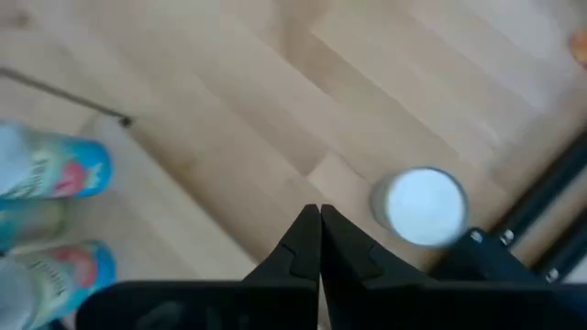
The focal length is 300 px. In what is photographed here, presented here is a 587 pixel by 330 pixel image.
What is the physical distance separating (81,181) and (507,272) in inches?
17.34

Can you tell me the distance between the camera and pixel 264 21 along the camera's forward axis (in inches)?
15.20

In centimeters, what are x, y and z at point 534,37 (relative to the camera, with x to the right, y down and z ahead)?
(28.0, -14.9, 34.4)

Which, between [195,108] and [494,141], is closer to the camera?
[494,141]

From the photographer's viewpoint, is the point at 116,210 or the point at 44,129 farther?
the point at 44,129

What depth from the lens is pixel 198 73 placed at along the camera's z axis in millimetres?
390

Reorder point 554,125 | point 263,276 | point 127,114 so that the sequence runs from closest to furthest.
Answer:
point 263,276 → point 554,125 → point 127,114

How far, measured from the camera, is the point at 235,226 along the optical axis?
364 millimetres

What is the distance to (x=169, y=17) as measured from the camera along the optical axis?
1.324 feet

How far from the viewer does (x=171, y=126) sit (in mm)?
387

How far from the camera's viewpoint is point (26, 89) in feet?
1.378

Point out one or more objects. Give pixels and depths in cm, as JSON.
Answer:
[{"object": "pale-topped can", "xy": [421, 206], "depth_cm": 24.5}]

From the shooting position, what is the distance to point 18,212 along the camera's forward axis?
28.0cm

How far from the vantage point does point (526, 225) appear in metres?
0.309

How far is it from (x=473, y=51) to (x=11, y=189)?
1.603 ft

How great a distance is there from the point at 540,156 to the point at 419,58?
175 mm

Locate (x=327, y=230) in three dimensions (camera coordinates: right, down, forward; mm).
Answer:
(10, 19, 85)

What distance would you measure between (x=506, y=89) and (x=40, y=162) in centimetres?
48.2
